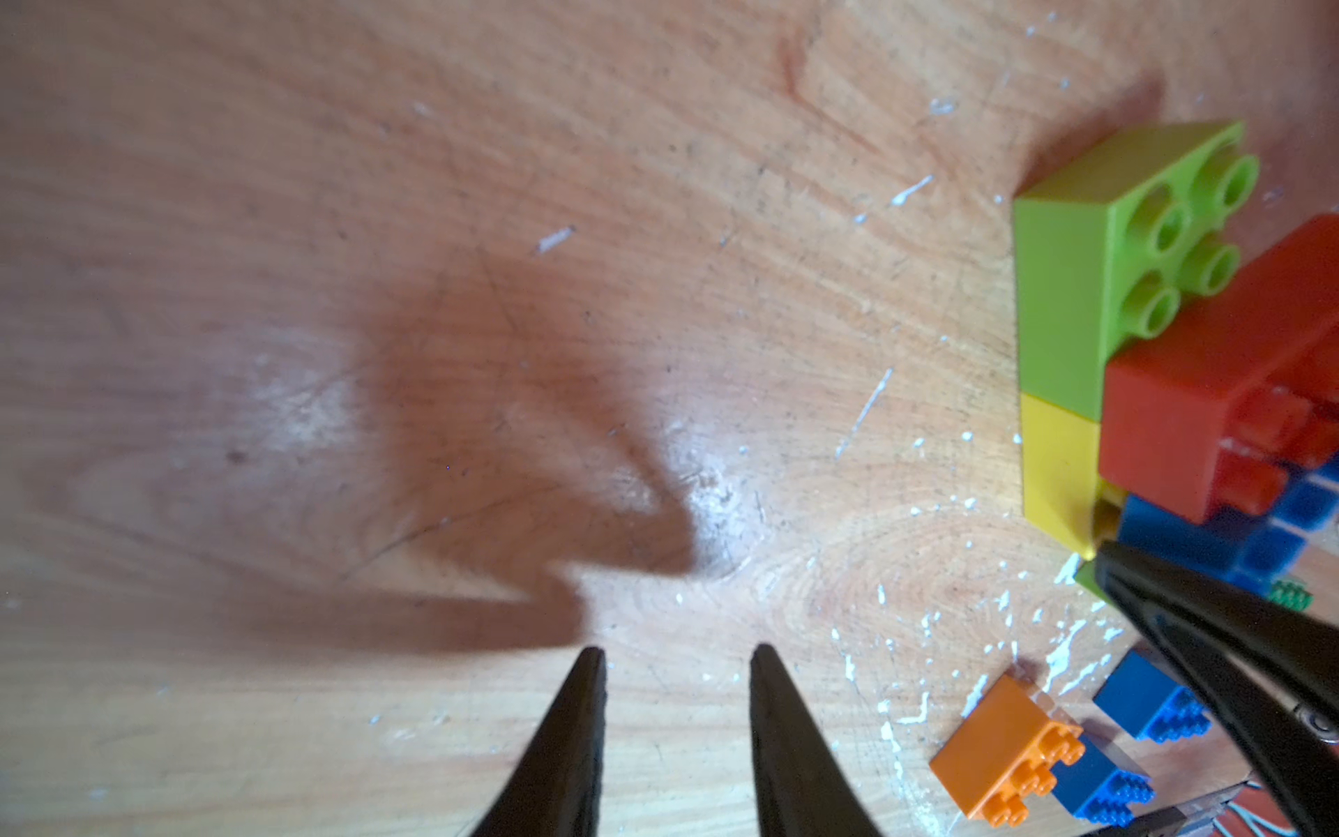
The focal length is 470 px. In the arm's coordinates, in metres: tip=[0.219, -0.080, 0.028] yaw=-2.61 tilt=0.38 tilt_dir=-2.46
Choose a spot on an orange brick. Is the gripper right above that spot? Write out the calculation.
Orange brick: at (992, 765)
Where the gripper would land: (652, 616)
Error right in the image ~ 0.126 m
Error up in the image ~ -0.102 m
Image right, in the arm's axes = (cos(yaw), sin(yaw)) = (cos(-2.61), sin(-2.61)) = (-0.862, -0.507)
Image up, in the arm's axes = (-sin(yaw), cos(yaw)) = (0.507, -0.862)
Move = error right * image right + error up * image up = 0.126 * (-0.862, -0.507) + (-0.102) * (0.507, -0.862) = (-0.160, 0.024) m
Goal = tip + move = (0.219, -0.080) + (-0.160, 0.024) = (0.059, -0.056) m
Length of the move = sqrt((-0.160)**2 + 0.024**2) = 0.162 m
Lined up (within 0.02 m)? 0.162 >= 0.02, so no
